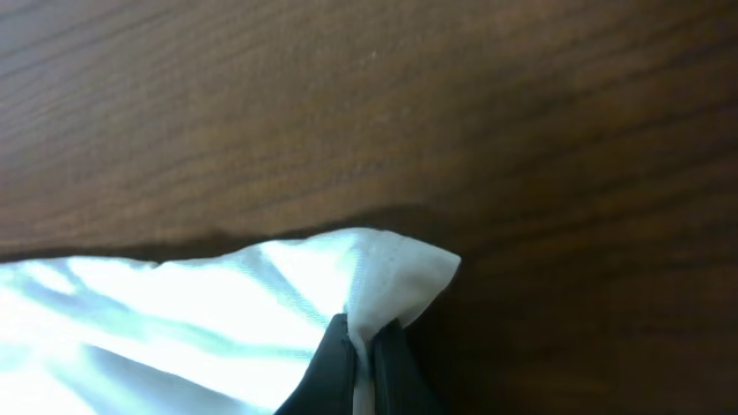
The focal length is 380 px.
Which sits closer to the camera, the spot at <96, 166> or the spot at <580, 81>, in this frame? The spot at <580, 81>
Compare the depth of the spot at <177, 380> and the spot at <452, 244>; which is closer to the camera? The spot at <452, 244>
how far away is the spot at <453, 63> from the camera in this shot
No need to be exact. 0.09 metres
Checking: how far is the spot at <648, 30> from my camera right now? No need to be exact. 0.08 metres
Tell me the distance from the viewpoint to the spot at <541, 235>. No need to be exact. 0.08 metres
